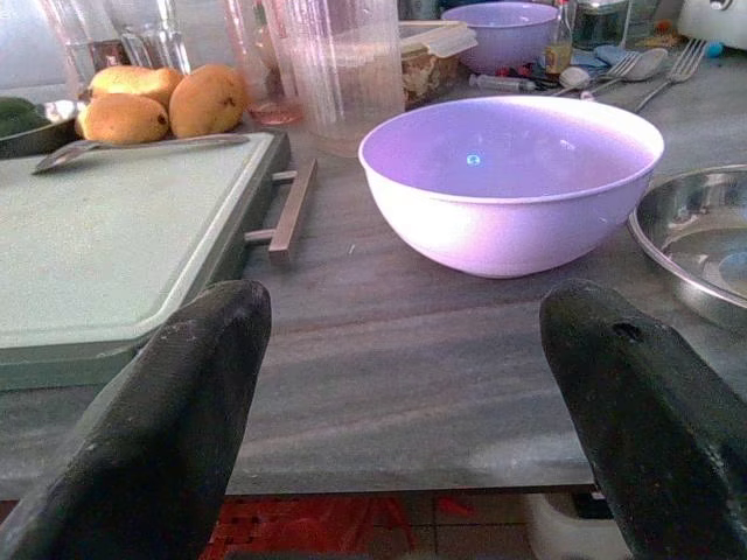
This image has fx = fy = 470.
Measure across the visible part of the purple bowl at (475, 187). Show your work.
Actual size: about 11.3 cm
Edges: (369, 187), (647, 187)
Size in pixels = 647 - 369 = 278 px
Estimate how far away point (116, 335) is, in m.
0.20
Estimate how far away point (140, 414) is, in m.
0.06
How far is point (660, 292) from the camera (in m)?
0.21
